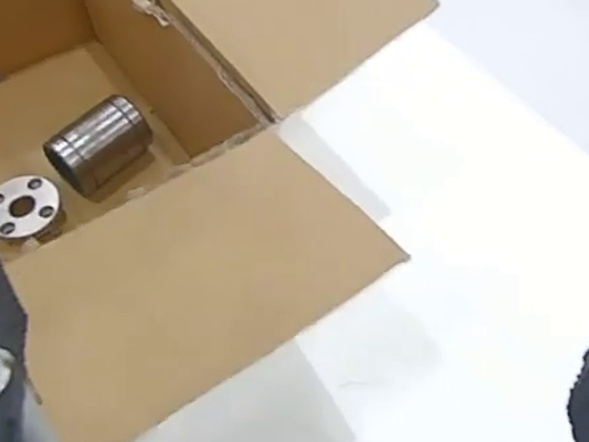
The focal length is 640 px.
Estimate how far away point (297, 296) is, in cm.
27.1
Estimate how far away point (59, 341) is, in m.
0.27
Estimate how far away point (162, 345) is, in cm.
26.4
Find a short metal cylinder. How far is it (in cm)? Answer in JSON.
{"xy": [110, 137], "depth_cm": 49.4}
